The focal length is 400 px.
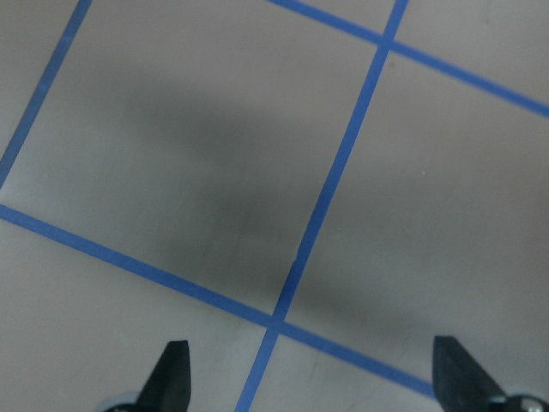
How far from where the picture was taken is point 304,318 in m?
0.329

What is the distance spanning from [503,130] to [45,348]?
0.422 meters

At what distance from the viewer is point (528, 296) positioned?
340 millimetres

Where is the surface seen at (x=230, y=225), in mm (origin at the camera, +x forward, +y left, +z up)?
(328, 38, -15)

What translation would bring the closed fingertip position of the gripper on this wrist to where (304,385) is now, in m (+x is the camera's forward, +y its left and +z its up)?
(0.168, -0.011, -0.089)

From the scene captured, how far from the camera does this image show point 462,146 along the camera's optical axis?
34.0 centimetres

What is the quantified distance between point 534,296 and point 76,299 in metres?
0.383

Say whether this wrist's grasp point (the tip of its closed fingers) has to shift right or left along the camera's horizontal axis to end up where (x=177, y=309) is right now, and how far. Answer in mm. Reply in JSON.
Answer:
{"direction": "left", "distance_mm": 93}

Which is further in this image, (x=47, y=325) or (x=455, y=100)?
(x=455, y=100)

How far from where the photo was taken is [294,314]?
1.077 feet

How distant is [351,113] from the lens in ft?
1.100

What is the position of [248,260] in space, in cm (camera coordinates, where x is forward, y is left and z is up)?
(32.7, 2.3, -4.4)

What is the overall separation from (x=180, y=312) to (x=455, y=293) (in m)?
0.230

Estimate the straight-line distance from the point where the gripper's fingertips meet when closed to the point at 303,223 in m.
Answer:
0.176

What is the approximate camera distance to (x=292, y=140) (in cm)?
33.2

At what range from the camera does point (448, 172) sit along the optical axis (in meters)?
0.339

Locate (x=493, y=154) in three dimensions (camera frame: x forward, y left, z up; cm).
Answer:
(34.1, -18.6, 4.6)

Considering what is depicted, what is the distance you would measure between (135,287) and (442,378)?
25.3 cm

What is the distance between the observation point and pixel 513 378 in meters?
0.338

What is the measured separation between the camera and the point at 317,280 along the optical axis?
33.0 cm

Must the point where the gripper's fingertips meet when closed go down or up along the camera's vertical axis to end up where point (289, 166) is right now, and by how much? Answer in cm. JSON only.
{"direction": "up", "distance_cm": 9.2}

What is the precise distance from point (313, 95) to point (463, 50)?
13.7 cm

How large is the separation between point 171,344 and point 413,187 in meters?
0.257
